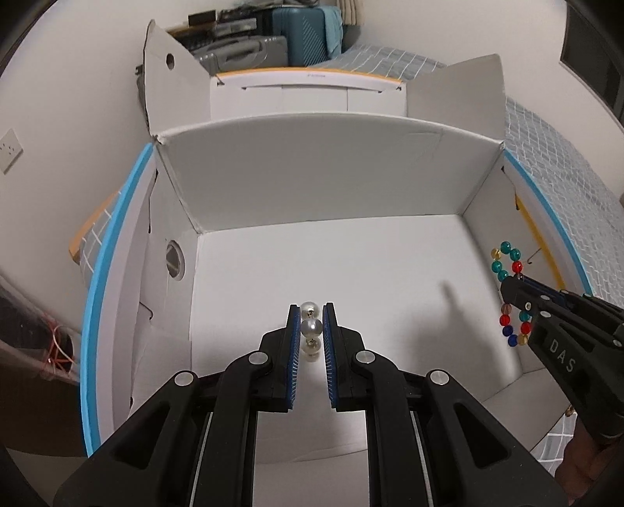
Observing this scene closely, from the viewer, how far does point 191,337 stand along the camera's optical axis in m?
0.180

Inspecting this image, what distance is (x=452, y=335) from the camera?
189 mm

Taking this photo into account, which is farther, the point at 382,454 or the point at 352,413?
the point at 352,413

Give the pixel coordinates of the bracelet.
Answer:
[507, 265]

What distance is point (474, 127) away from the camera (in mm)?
213

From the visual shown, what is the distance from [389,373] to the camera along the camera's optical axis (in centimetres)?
6.6

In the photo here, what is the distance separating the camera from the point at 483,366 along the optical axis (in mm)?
171

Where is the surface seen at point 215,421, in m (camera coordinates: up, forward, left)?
(-0.041, 0.046, 0.024)

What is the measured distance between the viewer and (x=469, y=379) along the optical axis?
166 mm

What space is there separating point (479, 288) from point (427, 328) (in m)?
0.089

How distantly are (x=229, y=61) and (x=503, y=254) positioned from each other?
693 millimetres

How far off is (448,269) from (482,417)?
0.701 ft

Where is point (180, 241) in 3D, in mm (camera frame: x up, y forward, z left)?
(13, 191, 115)

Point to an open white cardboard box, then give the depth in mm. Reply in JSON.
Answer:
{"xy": [312, 172], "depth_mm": 195}

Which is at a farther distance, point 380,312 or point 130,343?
point 380,312

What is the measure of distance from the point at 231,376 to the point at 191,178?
0.555 ft

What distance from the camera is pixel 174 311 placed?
0.162 meters

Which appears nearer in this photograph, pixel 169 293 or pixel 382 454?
pixel 382 454

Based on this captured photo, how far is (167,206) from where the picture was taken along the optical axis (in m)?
0.164
